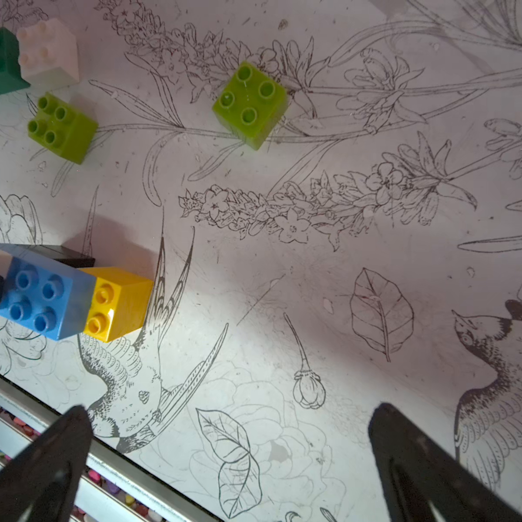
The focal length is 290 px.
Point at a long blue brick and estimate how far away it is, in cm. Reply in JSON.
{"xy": [46, 299], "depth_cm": 14.5}
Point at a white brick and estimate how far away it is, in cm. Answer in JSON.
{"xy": [49, 68], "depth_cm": 20.1}
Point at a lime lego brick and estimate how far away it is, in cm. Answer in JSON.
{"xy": [249, 107], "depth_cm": 16.4}
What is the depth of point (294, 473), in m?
0.180
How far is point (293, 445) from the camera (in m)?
0.180
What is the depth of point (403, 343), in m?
0.167
